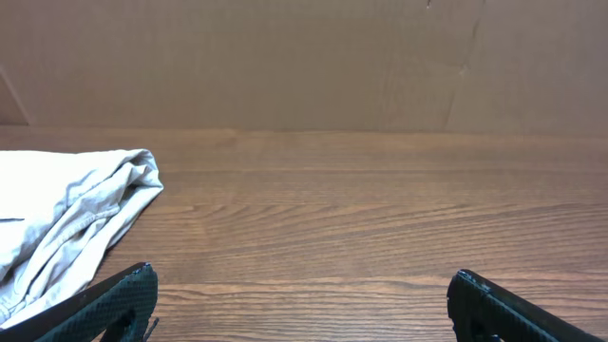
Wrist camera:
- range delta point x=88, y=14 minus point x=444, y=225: 9 centimeters
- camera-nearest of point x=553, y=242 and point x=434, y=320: point x=434, y=320
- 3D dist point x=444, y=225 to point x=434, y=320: 14 centimeters
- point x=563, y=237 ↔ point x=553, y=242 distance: 2 centimeters
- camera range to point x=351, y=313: 27 centimeters
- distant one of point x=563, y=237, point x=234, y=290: point x=563, y=237
